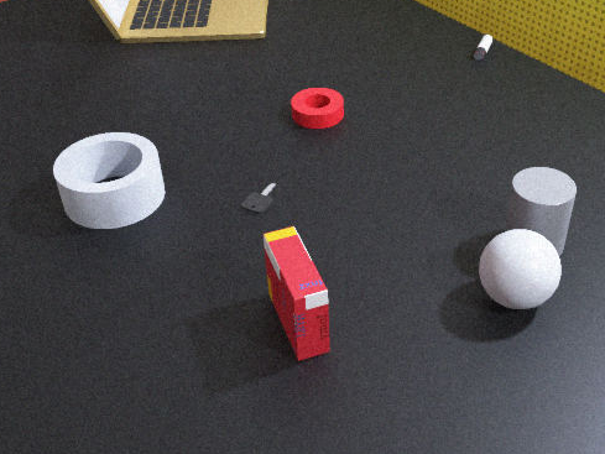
| the ball seen at [520, 269] range from camera | 0.67 m |
| point [131, 168] or point [371, 282] nearer camera | point [371, 282] |
| nearer to lens (point [551, 212] / point [171, 8]) | point [551, 212] |
| the cylinder seen at [542, 204] distance to camera | 0.72 m |
